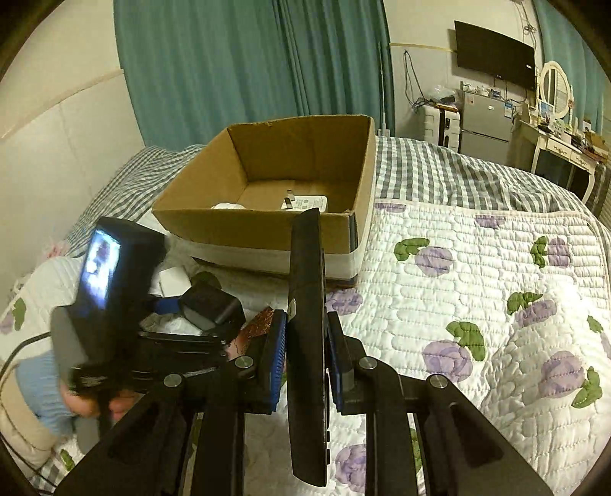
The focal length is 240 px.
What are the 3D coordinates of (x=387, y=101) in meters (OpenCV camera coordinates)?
(0.711, -1.344, 1.628)

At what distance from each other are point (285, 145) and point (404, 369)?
1.043ft

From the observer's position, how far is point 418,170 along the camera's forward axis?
1.123 ft

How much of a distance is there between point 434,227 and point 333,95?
2091 millimetres

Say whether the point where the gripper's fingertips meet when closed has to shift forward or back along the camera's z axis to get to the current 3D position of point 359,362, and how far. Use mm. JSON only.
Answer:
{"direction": "back", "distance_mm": 55}

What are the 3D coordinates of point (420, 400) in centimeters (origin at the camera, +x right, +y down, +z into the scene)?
(3.7, 4.6, 5.9)

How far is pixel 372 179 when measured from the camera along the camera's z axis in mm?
236

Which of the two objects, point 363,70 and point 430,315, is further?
point 363,70

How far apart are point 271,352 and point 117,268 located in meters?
0.10

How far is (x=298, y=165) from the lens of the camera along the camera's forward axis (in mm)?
342

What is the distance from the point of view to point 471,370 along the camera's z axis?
0.14m

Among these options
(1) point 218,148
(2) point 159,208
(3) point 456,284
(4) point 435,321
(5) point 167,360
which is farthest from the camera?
(1) point 218,148

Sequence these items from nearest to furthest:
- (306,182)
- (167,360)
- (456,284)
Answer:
(167,360)
(456,284)
(306,182)

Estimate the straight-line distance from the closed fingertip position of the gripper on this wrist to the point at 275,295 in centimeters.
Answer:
12.6

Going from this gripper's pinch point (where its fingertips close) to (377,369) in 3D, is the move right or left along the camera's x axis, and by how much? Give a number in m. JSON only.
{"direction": "right", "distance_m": 0.023}

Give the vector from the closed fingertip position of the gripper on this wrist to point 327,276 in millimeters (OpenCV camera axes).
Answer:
(21, -17, 95)

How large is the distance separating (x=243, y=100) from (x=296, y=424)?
1.74 meters

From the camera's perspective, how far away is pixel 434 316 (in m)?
0.19

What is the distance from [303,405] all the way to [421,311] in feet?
0.53

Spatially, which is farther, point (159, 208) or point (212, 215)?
point (159, 208)

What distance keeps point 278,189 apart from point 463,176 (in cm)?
31.6

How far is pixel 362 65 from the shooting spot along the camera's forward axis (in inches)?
58.43

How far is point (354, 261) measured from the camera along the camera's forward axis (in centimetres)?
20.3

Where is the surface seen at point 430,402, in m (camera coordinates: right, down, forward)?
(0.038, 0.044, 0.053)

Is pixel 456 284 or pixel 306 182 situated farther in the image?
pixel 306 182

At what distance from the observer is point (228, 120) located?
1.27m

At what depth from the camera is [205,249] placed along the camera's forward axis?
245 millimetres
